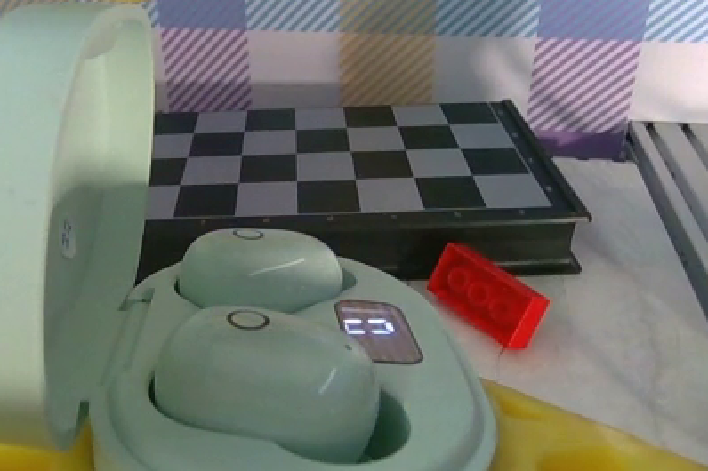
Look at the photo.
If a gradient fades the image to black at its top edge, which of the hinged lid at pixel (40,212) or the red toy brick at pixel (488,292) would be dimmed more? the hinged lid
To move the view from the red toy brick at pixel (488,292) over to the hinged lid at pixel (40,212), should the frame pan right or left? left
Does the hinged lid at pixel (40,212) miss out on being the more distant of it and the red toy brick at pixel (488,292) from the lens? yes
Which of the hinged lid at pixel (40,212) or the red toy brick at pixel (488,292) survives longer if the picture is cropped upward from its bottom? the hinged lid
To drag a cursor across this photo from the red toy brick at pixel (488,292) to the hinged lid at pixel (40,212), which way would you move the mouse, left or right? left
A robot must accept the correct claim about distance to the camera. Which does it accept: the hinged lid at pixel (40,212) is nearer or the red toy brick at pixel (488,292) is nearer? the hinged lid is nearer
